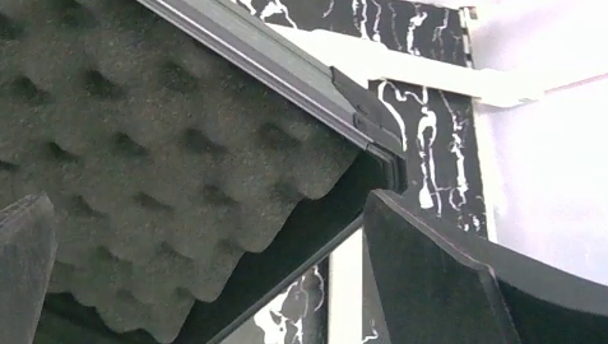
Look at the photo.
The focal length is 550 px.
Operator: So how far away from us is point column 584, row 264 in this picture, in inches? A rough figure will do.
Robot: 21 inches.
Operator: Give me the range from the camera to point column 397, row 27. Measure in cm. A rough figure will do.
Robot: 55 centimeters.
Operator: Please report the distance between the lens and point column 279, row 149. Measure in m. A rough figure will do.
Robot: 0.25 meters.
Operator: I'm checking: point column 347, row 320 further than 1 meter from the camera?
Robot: No.
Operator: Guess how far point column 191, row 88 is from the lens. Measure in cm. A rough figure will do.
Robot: 23 centimeters.
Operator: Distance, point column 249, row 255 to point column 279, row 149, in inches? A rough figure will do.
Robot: 3 inches.
